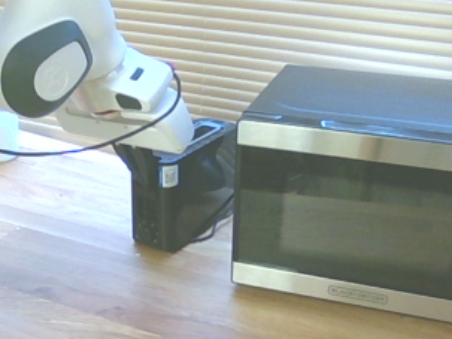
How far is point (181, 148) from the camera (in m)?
0.727
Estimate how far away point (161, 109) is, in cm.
68.5
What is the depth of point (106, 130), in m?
0.769
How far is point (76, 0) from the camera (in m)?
0.596
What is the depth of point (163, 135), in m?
0.722
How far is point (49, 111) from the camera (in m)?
0.610
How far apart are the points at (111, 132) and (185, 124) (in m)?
0.112
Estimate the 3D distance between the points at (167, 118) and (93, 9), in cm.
14.2
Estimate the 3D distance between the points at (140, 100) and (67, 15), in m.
0.118
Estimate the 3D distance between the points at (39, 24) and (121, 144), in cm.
23.5
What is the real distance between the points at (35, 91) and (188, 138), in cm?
20.5
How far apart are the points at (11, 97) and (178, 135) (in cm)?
20.3
